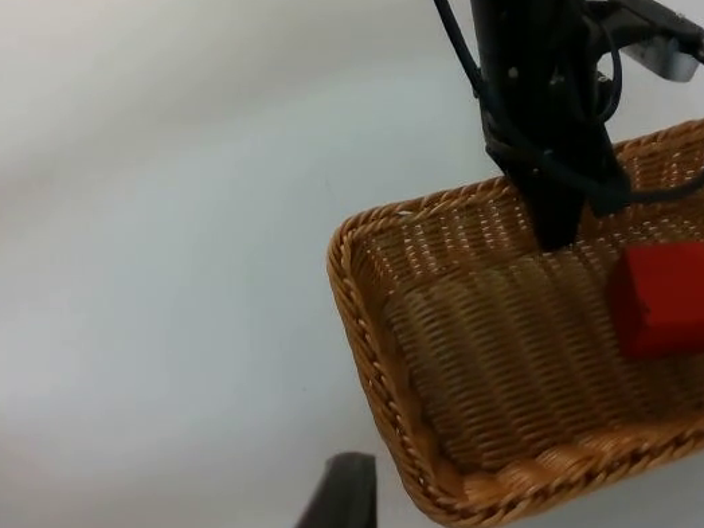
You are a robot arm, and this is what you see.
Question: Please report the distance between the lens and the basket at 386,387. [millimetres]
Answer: 431 millimetres

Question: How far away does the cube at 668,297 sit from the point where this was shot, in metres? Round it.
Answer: 0.45 metres

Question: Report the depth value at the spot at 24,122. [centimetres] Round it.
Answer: 58 centimetres

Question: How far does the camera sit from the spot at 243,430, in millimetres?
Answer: 481 millimetres

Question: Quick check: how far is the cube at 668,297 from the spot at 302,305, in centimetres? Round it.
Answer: 22 centimetres

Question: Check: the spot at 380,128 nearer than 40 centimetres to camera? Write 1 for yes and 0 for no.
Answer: 0

